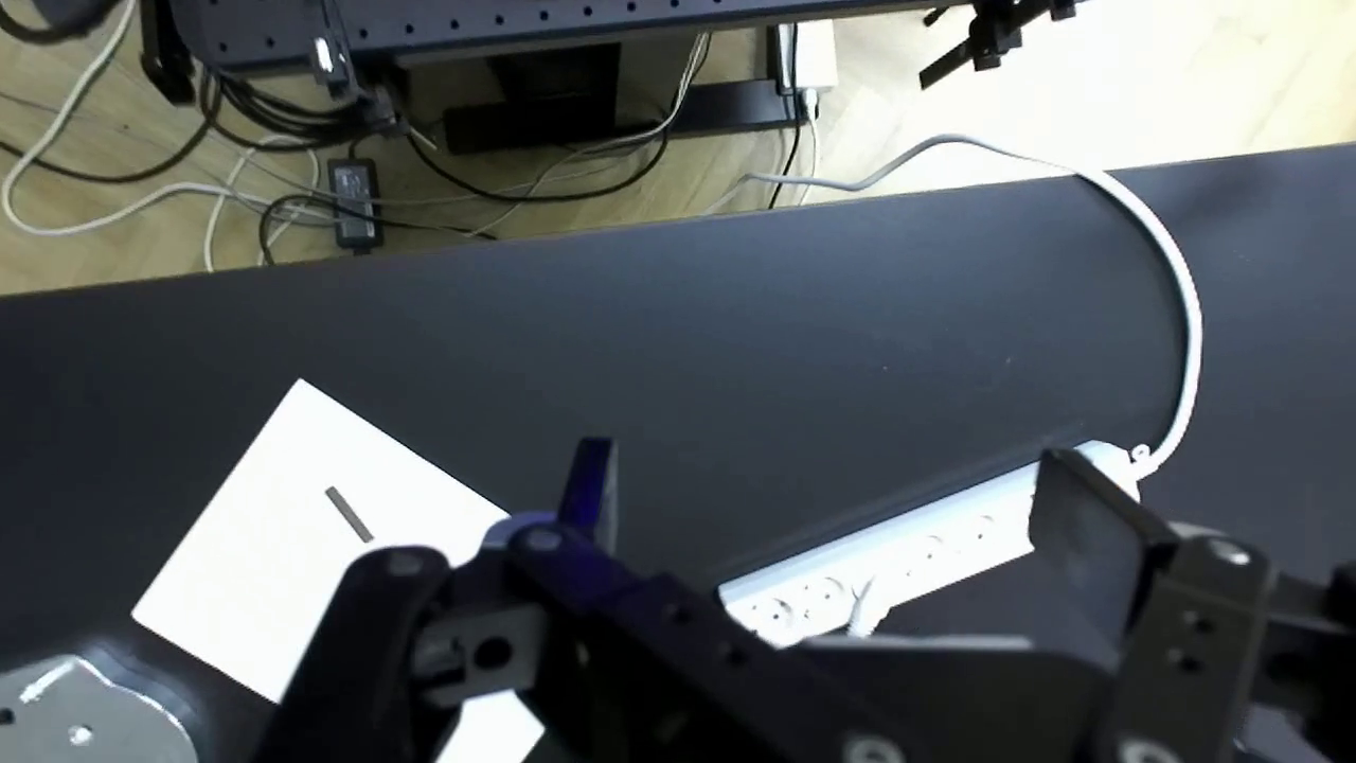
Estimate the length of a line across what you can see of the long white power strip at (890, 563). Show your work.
Real span ≈ 5.9 cm
Edge pixels: (876, 525), (905, 601)
Span in the image = √((905 − 876)² + (601 − 525)²) = 81 px
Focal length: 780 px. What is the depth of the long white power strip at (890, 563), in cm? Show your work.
Distance = focal length × real span ÷ span in the image = 780 × 5.9 ÷ 81 = 56.8 cm
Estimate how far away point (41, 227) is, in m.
1.297
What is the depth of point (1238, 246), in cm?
60.9
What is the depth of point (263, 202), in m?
1.326
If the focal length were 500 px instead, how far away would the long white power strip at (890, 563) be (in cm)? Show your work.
Distance = focal length × real span ÷ span in the image = 500 × 5.9 ÷ 81 = 36.4 cm
